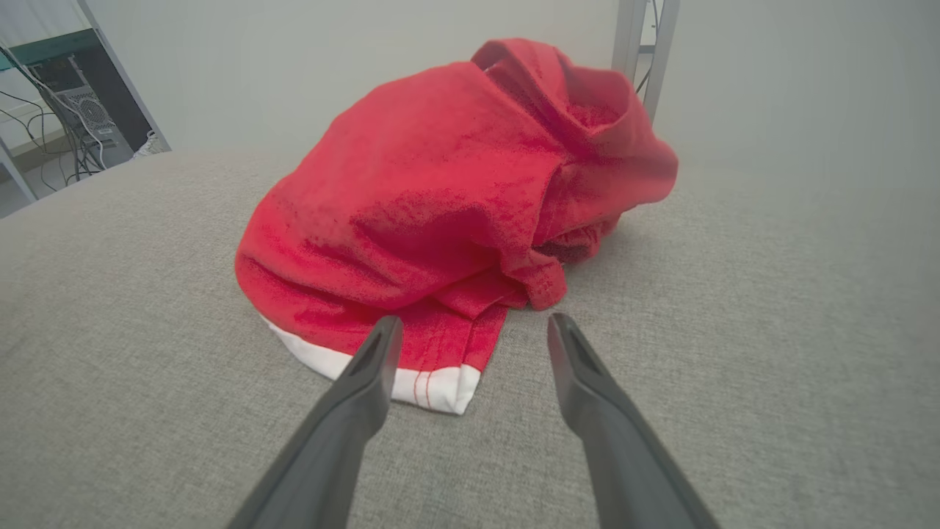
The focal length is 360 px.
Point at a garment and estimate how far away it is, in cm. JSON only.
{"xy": [440, 192], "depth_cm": 11.8}
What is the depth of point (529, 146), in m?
0.120
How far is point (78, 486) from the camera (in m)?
0.129
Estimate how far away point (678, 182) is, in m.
0.256
